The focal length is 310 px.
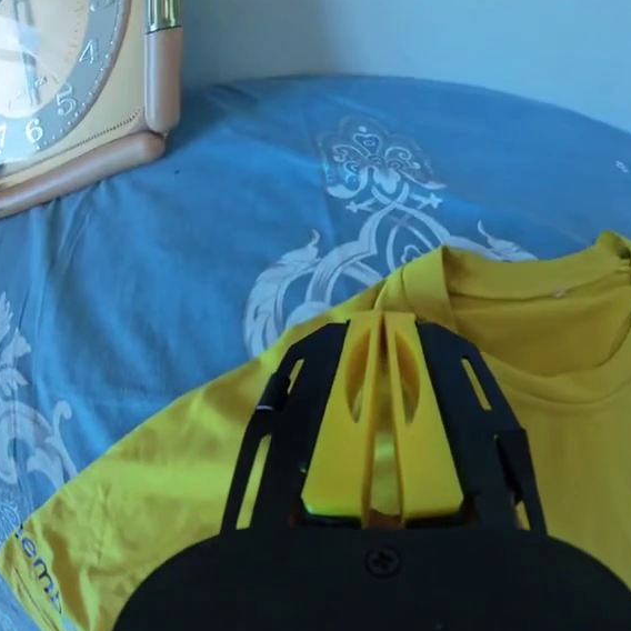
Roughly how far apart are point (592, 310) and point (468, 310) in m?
0.133

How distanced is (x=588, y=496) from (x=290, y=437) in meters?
0.230

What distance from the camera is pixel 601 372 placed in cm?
18.6

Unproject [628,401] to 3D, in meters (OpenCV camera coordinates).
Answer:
(0.270, 0.076, 0.174)

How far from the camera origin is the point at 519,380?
18.4 centimetres

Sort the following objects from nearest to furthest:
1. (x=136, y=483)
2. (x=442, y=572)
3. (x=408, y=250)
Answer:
(x=442, y=572)
(x=136, y=483)
(x=408, y=250)

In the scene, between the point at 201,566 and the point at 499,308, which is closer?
the point at 201,566

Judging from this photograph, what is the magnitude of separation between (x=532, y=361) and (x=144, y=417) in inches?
11.32

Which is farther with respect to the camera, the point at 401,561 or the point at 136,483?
the point at 136,483

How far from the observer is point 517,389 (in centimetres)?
18.2

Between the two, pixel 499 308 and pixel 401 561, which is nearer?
pixel 401 561

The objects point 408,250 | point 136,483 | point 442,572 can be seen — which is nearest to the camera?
point 442,572

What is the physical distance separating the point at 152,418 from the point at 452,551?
20.5 centimetres

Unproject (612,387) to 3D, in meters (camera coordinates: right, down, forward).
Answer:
(0.249, 0.061, 0.180)

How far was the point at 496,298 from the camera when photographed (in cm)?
21.5

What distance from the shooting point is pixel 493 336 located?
7.98 inches

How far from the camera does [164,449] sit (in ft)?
0.607

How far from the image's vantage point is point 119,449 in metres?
0.186

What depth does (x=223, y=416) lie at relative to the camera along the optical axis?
0.621 feet

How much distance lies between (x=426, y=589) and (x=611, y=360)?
0.286 metres

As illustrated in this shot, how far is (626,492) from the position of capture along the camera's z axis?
5.46 inches

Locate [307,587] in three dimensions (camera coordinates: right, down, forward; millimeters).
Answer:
(-4, 47, 42)

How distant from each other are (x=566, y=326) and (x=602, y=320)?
0.172 feet
